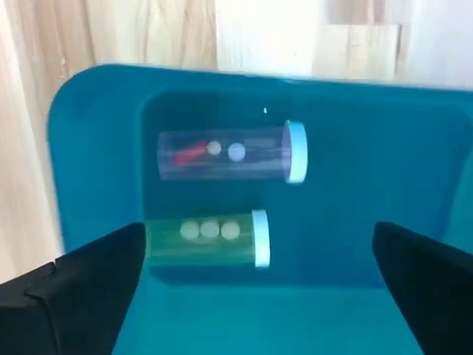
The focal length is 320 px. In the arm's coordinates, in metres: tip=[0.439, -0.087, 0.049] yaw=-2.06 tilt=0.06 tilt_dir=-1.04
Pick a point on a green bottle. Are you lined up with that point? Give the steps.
Green bottle: at (219, 240)
Where the gripper would land: (247, 183)
Error right in the picture ≈ -0.014 m
Error up in the picture ≈ -0.023 m
Picture right, in the arm's axes = (cos(yaw), sin(yaw)) = (cos(-2.06), sin(-2.06)) = (-0.470, -0.883)
Picture up, in the arm's axes = (-sin(yaw), cos(yaw)) = (0.883, -0.470)
Move = error right × picture right + error up × picture up = -0.014 × (-0.470, -0.883) + (-0.023) × (0.883, -0.470) = (-0.014, 0.023) m
Goal = tip + move = (0.439, -0.087) + (-0.014, 0.023) = (0.425, -0.064) m
Distance to move = √((-0.014)² + 0.023²) = 0.027 m
Lined up (within 0.02 m)? 0.027 ≥ 0.02, so no
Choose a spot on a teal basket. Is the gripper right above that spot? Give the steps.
Teal basket: at (409, 143)
Where the gripper would land: (247, 183)
Error right in the picture ≈ 0.081 m
Error up in the picture ≈ 0.020 m
Picture right, in the arm's axes = (cos(yaw), sin(yaw)) = (cos(-2.06), sin(-2.06)) = (-0.470, -0.883)
Picture up, in the arm's axes = (-sin(yaw), cos(yaw)) = (0.883, -0.470)
Move = error right × picture right + error up × picture up = 0.081 × (-0.470, -0.883) + 0.020 × (0.883, -0.470) = (-0.020, -0.081) m
Goal = tip + move = (0.439, -0.087) + (-0.020, -0.081) = (0.419, -0.168) m
Distance to move = √((-0.020)² + (-0.081)²) = 0.083 m
Lined up (within 0.02 m)? 0.083 ≥ 0.02, so no
